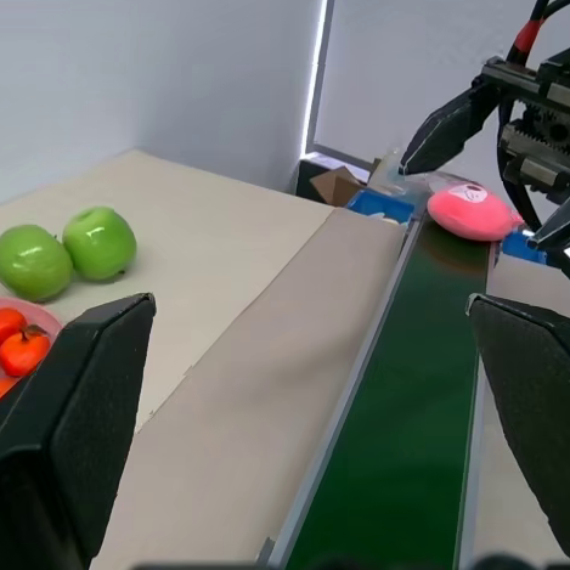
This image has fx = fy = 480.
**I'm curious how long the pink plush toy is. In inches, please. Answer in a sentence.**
I'd put the pink plush toy at 4.1 in.

